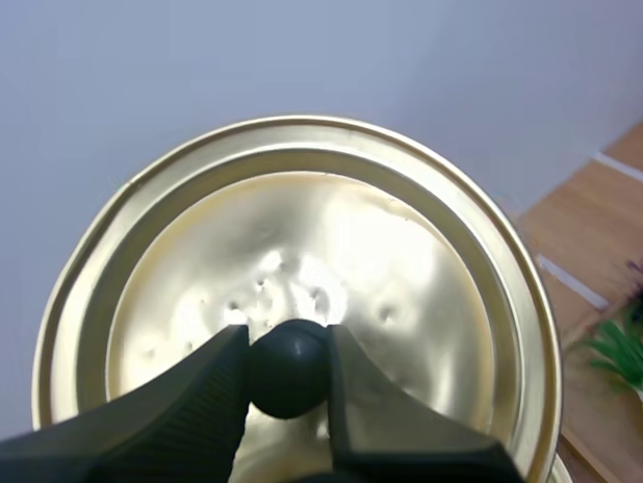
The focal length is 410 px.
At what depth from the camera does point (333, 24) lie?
25.0 cm

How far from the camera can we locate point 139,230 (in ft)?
0.470

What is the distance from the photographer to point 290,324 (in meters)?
0.126

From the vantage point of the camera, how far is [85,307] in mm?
137

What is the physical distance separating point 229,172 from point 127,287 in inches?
2.17

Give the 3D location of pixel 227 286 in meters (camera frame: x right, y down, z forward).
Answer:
(-0.033, 0.016, 0.142)

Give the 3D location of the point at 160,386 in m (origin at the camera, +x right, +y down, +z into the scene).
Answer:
(-0.033, 0.030, 0.083)

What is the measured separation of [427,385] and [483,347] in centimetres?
2.3

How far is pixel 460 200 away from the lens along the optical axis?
135mm

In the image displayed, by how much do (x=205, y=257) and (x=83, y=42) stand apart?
0.427 ft

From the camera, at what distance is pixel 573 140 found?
501 millimetres

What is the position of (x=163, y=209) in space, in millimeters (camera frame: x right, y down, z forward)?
(-56, -11, 145)

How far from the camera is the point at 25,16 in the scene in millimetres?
174

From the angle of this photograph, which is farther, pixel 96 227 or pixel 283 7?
pixel 283 7

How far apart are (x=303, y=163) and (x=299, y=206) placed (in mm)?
15

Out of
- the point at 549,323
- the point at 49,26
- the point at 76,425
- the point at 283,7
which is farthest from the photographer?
the point at 283,7

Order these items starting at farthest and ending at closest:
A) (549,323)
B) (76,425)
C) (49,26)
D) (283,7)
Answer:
(283,7)
(49,26)
(549,323)
(76,425)

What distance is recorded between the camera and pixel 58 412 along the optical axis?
133 millimetres

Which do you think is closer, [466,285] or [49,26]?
[466,285]

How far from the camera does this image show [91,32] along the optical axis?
0.622 ft

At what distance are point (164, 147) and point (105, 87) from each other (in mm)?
46

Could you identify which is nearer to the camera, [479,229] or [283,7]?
[479,229]

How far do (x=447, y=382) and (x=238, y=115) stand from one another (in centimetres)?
20.1
